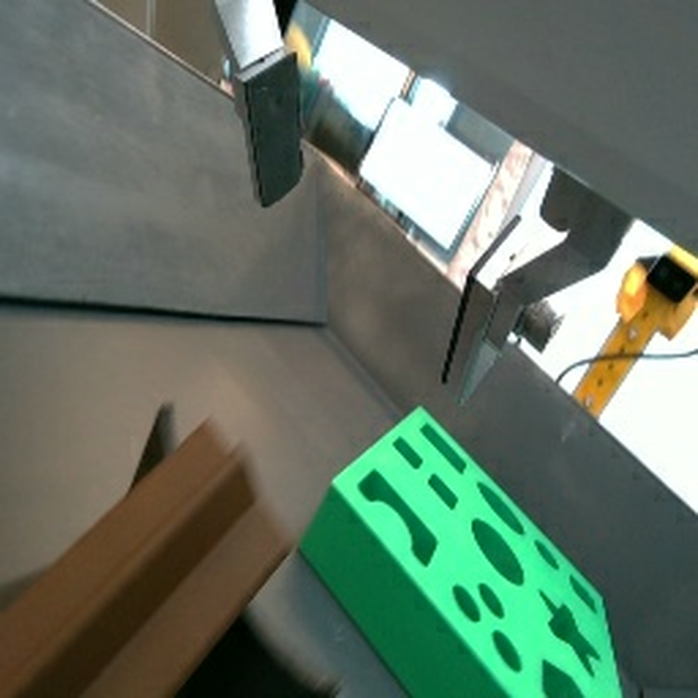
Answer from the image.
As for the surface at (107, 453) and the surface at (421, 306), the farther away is the surface at (421, 306).
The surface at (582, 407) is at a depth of 508 mm.
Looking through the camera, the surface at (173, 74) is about 441 mm away.
